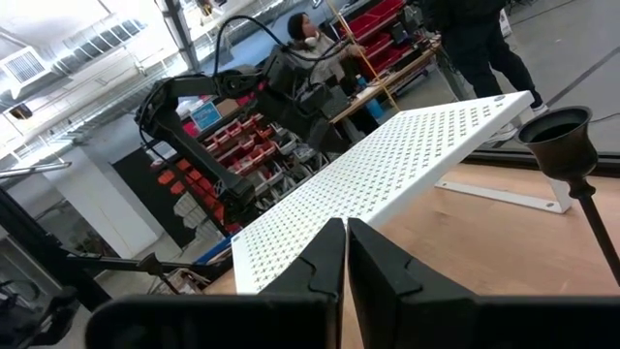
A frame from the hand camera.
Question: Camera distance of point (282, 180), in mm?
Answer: 2444 millimeters or so.

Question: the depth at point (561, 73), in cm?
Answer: 256.9 centimeters, roughly.

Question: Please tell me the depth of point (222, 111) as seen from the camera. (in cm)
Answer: About 225.9 centimeters.

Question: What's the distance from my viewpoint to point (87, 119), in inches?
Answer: About 151.7 inches from the camera.

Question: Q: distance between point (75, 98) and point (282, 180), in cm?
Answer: 286.8 centimeters

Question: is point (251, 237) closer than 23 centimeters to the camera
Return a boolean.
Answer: false

